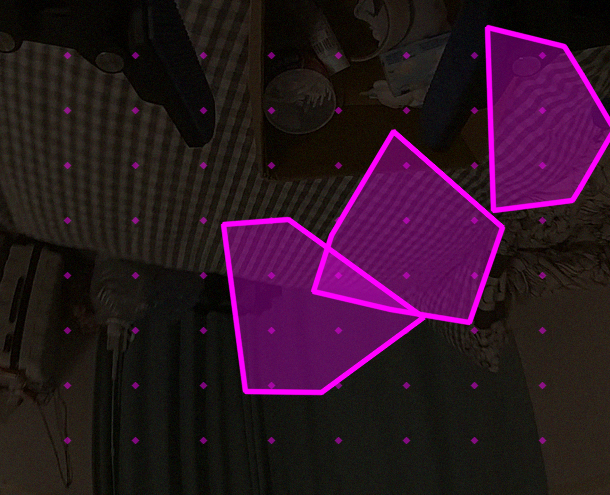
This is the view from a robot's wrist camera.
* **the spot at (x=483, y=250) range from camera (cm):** 59
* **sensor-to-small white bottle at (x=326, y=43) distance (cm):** 30
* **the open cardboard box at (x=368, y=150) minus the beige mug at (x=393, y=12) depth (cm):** 11
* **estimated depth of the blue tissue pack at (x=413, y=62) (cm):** 30
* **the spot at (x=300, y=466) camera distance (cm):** 162
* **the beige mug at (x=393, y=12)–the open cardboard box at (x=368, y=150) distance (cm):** 14
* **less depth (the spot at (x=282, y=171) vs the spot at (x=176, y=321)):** spot at (x=282, y=171)
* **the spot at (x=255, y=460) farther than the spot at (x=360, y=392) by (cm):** 56
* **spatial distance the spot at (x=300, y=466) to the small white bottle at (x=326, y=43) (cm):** 177
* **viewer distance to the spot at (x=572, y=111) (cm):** 38
